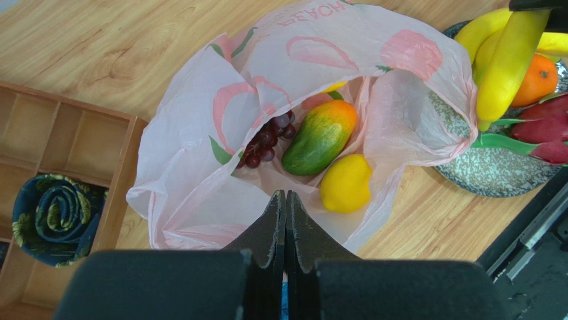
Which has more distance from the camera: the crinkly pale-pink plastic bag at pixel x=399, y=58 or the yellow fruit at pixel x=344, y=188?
Seen from the camera, of the yellow fruit at pixel x=344, y=188 and the crinkly pale-pink plastic bag at pixel x=399, y=58 the further one is the yellow fruit.
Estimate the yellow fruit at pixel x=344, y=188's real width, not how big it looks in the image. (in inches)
A grasp on the yellow fruit at pixel x=344, y=188 requires a jaw opening of about 2.3 in.
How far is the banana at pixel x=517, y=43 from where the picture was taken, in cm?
The camera sees the banana at pixel x=517, y=43 at a depth of 30.0 cm.
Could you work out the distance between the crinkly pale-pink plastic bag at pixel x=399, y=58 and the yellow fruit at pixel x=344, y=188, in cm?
Between the crinkly pale-pink plastic bag at pixel x=399, y=58 and the yellow fruit at pixel x=344, y=188, the distance is 15.7 cm.
